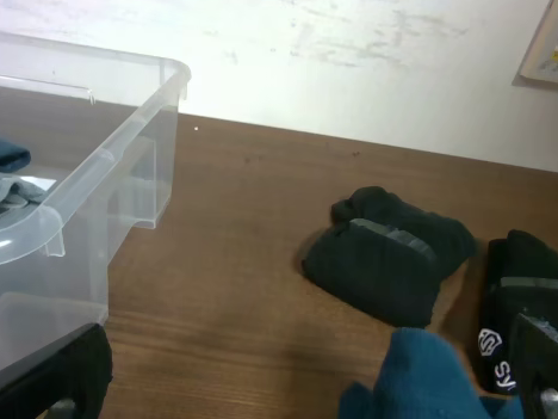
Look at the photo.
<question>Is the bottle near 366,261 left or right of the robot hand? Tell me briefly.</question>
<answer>This photo doesn't show any bottle.</answer>
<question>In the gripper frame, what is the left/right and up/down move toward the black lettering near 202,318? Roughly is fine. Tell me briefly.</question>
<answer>The camera can't see the black lettering from here.</answer>
